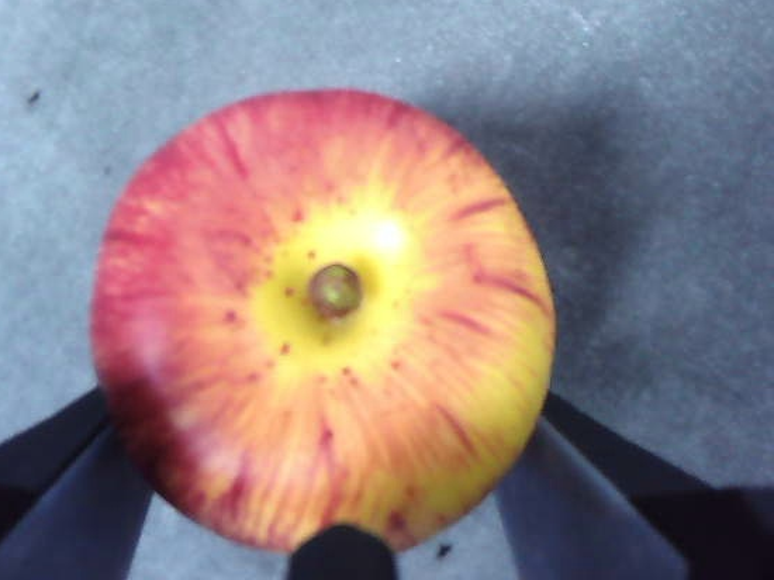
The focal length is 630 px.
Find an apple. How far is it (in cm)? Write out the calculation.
Pixel: (325, 313)
Edge pixels: (91, 323), (553, 317)
Size in the image = √((553 - 91)² + (323 - 317)²) = 462 px
Actual size ≈ 6.5 cm
Depth = focal length × actual size / size in the image = 630 × 6.5 / 462 = 8.9 cm
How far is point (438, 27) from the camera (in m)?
0.140
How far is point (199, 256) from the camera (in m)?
0.086
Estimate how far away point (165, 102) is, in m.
0.150
